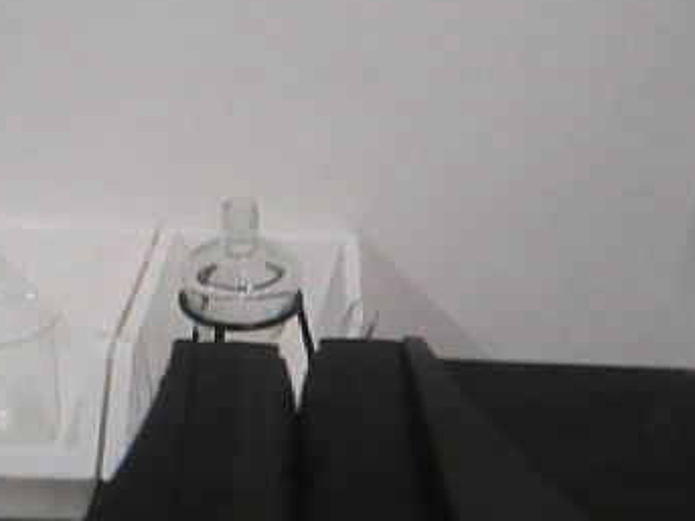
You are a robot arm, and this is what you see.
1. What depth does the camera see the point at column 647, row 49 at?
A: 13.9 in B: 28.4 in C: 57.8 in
B
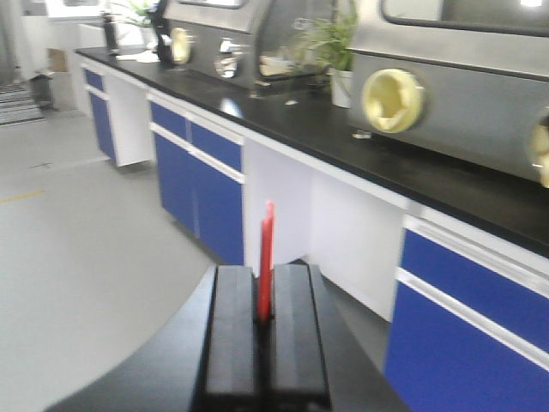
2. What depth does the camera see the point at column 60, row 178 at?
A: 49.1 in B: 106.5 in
B
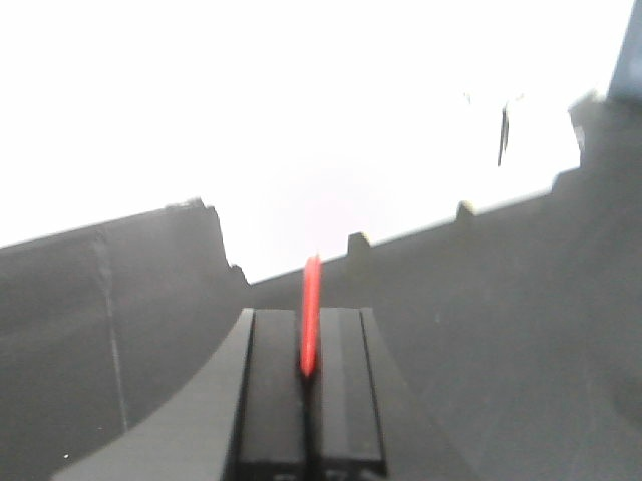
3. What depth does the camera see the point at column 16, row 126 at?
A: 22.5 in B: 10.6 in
A
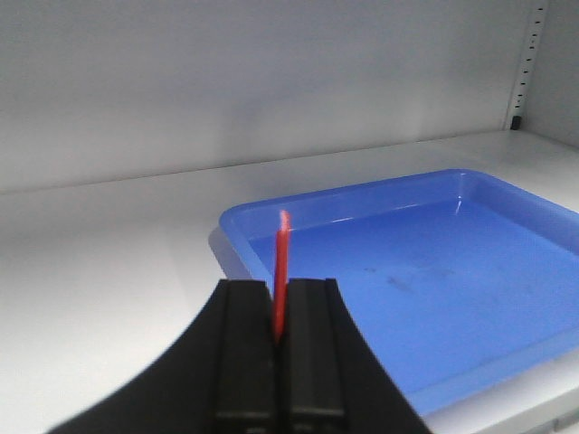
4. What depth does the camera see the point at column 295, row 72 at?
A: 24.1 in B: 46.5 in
A
